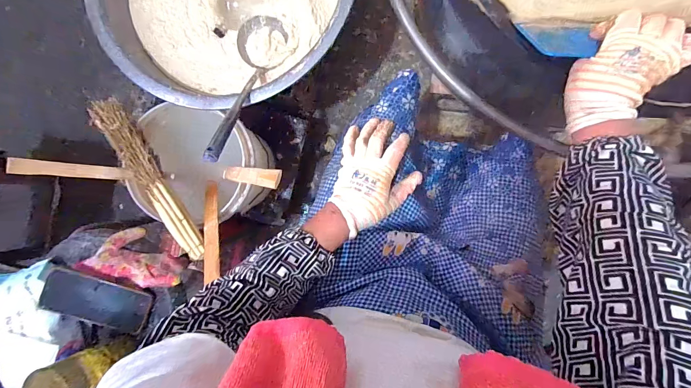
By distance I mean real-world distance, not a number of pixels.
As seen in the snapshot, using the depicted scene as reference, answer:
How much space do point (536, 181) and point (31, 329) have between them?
2.756ft

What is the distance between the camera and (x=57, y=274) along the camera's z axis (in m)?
0.535

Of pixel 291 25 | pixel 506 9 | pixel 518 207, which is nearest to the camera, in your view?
pixel 506 9

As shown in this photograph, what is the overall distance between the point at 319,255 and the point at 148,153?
422mm

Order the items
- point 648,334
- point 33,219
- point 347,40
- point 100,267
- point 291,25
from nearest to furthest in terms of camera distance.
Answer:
1. point 648,334
2. point 100,267
3. point 291,25
4. point 347,40
5. point 33,219

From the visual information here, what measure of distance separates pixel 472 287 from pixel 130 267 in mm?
552

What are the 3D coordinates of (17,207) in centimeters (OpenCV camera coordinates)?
(-106.1, 4.2, 104.5)

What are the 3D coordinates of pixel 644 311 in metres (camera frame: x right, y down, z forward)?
(0.241, 0.095, 0.260)

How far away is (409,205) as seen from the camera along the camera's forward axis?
49.2 cm

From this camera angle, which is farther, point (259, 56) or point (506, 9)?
point (259, 56)

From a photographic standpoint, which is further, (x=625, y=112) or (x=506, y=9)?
(x=506, y=9)

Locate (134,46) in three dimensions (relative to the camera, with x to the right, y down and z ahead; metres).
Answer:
(-0.448, -0.313, 0.684)

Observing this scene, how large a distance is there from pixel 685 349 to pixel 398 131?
374 millimetres

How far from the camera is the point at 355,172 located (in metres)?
0.445

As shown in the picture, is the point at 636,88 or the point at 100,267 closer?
the point at 636,88

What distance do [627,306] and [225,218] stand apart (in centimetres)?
61.3

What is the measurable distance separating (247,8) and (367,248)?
55.6 cm

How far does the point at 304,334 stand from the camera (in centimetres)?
22.3

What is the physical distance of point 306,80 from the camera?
3.143ft

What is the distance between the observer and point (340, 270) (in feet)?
1.498

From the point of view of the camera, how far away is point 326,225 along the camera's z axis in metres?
0.428

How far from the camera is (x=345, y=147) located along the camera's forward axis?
48.0cm

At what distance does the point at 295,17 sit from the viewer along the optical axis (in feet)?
2.181
